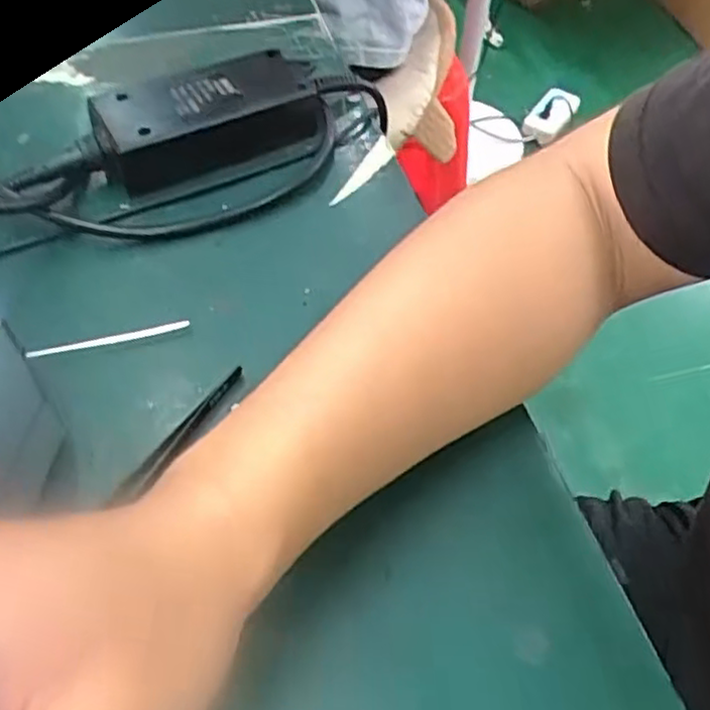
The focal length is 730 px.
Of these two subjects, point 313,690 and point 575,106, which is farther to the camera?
point 575,106

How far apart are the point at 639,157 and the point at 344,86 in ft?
0.67

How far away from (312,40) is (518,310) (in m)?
0.27

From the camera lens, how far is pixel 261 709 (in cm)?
24.9

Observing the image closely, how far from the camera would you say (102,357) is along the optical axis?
1.076 feet

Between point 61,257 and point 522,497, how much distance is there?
250mm

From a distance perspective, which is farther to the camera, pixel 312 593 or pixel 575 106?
pixel 575 106

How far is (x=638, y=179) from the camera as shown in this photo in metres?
0.30

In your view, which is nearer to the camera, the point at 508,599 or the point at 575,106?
the point at 508,599

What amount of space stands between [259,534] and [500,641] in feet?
0.39

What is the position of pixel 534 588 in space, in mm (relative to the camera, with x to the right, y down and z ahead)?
(69, 90, 282)

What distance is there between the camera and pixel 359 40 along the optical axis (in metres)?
0.80

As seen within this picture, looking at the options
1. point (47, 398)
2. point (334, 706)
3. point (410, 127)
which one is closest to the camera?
point (334, 706)

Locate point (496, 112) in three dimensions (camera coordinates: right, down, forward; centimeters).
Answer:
(30.4, -52.0, 156.2)

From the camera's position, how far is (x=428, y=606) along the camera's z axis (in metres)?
0.28

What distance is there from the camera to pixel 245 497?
20.8 centimetres

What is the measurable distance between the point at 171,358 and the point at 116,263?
69 millimetres

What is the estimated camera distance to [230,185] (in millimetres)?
399

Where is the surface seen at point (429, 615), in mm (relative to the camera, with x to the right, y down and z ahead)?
(28, 98, 273)

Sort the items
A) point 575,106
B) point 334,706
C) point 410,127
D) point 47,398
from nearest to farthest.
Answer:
point 334,706 < point 47,398 < point 410,127 < point 575,106

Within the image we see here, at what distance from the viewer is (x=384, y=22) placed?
79.5 centimetres

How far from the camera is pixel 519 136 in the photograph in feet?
5.18

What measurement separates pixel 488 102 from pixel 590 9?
0.73 meters
